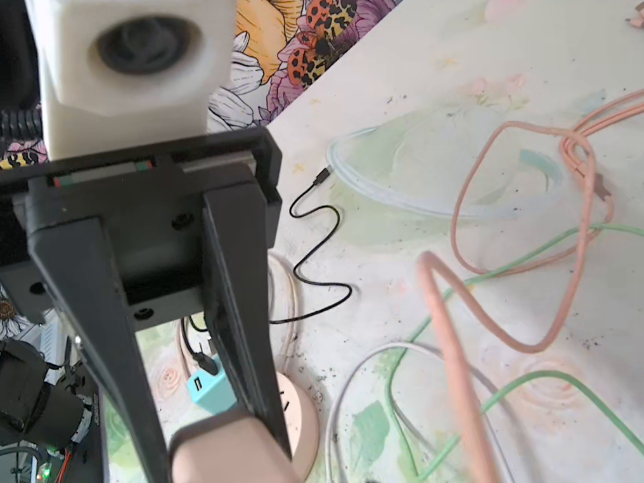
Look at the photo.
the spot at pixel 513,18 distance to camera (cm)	54.2
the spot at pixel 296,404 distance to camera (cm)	33.7
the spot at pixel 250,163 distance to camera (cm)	14.8
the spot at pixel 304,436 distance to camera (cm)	32.5
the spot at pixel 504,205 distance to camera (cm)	39.5
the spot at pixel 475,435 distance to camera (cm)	29.5
